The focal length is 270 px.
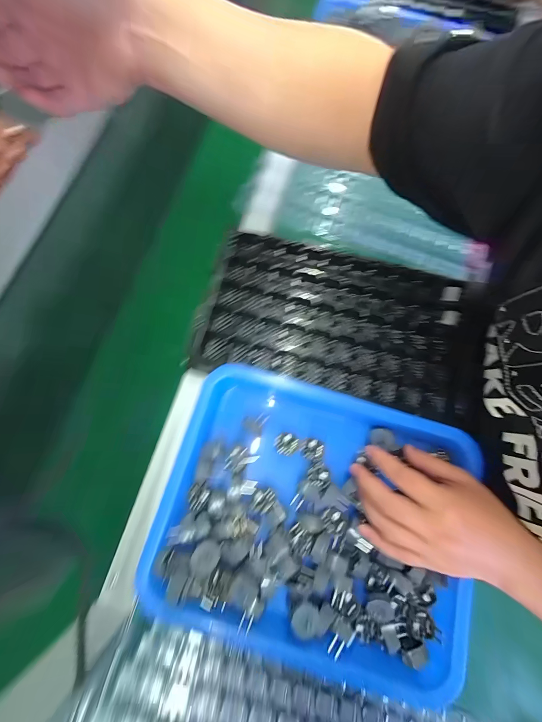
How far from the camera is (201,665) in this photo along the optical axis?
0.753 feet

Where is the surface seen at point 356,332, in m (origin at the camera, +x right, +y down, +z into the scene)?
(0.117, -0.039, 0.372)

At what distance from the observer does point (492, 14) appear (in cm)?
50.9

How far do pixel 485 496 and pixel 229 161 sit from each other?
54.1 cm

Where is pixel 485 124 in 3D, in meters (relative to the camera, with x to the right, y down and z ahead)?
(0.164, -0.181, 0.208)

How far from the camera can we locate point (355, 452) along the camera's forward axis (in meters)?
0.326

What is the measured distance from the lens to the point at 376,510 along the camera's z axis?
27.9cm

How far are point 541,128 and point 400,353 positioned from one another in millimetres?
229

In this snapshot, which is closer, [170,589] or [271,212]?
[170,589]

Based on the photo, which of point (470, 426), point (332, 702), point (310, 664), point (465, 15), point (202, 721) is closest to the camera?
point (202, 721)

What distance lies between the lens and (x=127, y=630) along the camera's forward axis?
0.795 feet

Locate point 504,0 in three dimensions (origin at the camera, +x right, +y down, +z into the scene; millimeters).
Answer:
(429, -665, 502)

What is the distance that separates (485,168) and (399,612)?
1.426 ft

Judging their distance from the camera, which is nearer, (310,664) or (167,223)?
(310,664)

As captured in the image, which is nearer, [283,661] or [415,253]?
[283,661]

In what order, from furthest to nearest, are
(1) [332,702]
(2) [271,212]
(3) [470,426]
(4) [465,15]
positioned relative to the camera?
(4) [465,15], (2) [271,212], (3) [470,426], (1) [332,702]

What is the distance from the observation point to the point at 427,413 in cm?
33.3

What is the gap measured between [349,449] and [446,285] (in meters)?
0.258

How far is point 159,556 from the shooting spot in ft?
0.904

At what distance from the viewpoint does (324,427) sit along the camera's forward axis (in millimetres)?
338

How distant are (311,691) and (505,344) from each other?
14.02 inches

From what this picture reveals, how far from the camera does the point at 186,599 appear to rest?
0.260 metres

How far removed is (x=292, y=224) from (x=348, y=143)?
0.127m
